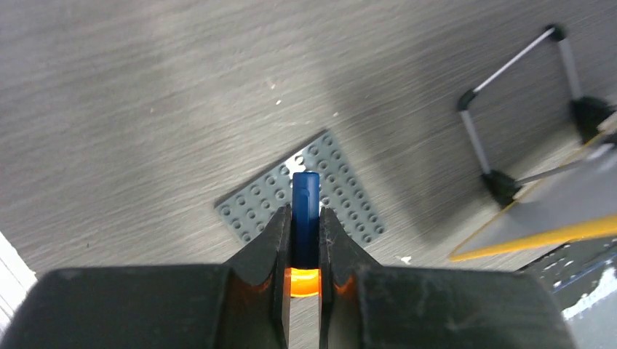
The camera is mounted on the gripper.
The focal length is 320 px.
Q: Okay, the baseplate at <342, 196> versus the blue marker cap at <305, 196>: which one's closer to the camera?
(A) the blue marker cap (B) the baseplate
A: (A)
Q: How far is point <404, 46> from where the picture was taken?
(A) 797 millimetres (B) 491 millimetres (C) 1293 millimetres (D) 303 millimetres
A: (D)
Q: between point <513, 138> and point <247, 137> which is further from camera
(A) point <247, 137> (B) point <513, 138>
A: (B)
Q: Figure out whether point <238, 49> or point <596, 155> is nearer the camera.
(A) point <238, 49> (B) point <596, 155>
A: (A)
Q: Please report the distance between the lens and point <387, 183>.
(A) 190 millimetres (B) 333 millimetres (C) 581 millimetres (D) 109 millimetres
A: (B)
